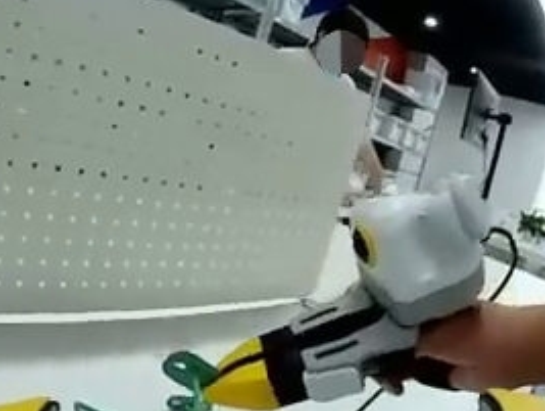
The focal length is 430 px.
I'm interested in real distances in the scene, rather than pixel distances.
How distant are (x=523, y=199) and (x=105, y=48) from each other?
597.6 cm

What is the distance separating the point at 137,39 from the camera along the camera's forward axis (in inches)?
16.04

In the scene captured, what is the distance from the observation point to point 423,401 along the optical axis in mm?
494

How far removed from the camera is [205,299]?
59.1 cm

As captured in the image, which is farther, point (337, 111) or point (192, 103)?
point (337, 111)

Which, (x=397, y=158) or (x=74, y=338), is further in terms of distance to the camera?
(x=397, y=158)

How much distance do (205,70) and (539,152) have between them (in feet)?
19.59

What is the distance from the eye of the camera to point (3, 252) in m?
0.38

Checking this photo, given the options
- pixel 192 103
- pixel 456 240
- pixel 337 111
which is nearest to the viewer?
pixel 456 240

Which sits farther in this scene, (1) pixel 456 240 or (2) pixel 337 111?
(2) pixel 337 111

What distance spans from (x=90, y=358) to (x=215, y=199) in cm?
25.0

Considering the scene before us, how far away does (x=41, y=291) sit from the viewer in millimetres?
419

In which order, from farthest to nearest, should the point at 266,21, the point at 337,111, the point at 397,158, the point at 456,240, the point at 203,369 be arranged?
the point at 397,158 > the point at 266,21 > the point at 337,111 > the point at 203,369 > the point at 456,240

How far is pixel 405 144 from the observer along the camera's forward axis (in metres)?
4.65

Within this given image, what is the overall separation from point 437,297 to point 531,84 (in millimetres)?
6252

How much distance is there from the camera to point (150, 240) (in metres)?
0.50

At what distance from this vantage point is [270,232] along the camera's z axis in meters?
0.64

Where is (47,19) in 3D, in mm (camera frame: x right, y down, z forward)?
(-209, -174, 337)

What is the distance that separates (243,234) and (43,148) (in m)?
0.30

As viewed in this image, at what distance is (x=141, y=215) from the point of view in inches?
18.90

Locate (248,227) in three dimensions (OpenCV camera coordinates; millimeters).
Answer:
(-34, 31, 601)

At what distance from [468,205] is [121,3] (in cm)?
36.7

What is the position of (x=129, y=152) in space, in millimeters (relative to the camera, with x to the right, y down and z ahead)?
(-154, -57, 445)
